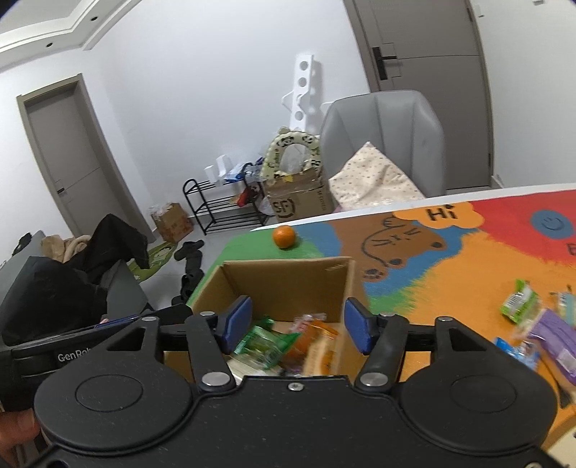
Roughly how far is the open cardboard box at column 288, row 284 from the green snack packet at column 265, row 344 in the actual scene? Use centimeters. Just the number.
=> 7.2
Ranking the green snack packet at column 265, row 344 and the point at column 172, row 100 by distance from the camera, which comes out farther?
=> point at column 172, row 100
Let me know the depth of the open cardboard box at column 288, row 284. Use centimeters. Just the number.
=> 29.4
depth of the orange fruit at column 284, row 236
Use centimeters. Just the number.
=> 48.0
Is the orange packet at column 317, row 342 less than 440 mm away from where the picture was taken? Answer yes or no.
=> yes
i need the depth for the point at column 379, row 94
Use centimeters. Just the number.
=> 92.6
